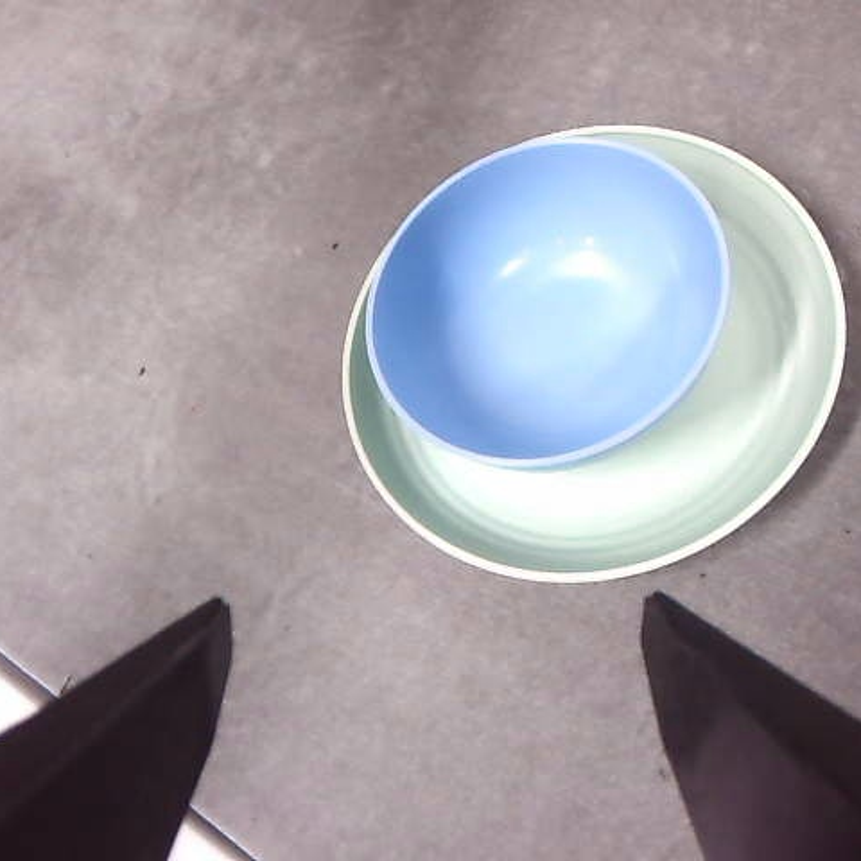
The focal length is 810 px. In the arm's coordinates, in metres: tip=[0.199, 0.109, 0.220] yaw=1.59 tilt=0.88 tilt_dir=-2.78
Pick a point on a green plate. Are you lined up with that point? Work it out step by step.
Green plate: at (745, 431)
Spot straight below the gripper: (640, 735)
Offset right in the image ≈ 0.052 m
Offset up in the image ≈ 0.109 m
Image right, in the arm's axes = (cos(yaw), sin(yaw)) = (cos(1.59), sin(1.59)) = (-0.019, 1.000)
Image up, in the arm's axes = (-sin(yaw), cos(yaw)) = (-1.000, -0.019)
Move = offset right * image right + offset up * image up = 0.052 * (-0.019, 1.000) + 0.109 * (-1.000, -0.019) = (-0.110, 0.050) m
New position = tip + move = (0.199, 0.109) + (-0.110, 0.050) = (0.089, 0.159) m
Length of the move = sqrt((-0.110)^2 + 0.050^2) = 0.121 m
Lined up (within 0.02 m)? 0.121 >= 0.02, so no
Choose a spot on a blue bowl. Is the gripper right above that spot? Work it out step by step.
Blue bowl: at (547, 296)
Spot straight below the gripper: (640, 735)
Offset right in the image ≈ -0.021 m
Offset up in the image ≈ 0.187 m
Image right, in the arm's axes = (cos(yaw), sin(yaw)) = (cos(1.59), sin(1.59)) = (-0.019, 1.000)
Image up, in the arm's axes = (-sin(yaw), cos(yaw)) = (-1.000, -0.019)
Move = offset right * image right + offset up * image up = -0.021 * (-0.019, 1.000) + 0.187 * (-1.000, -0.019) = (-0.187, -0.025) m
New position = tip + move = (0.199, 0.109) + (-0.187, -0.025) = (0.012, 0.084) m
Length of the move = sqrt((-0.187)^2 + (-0.025)^2) = 0.189 m
Lined up (within 0.02 m)? 0.189 >= 0.02, so no
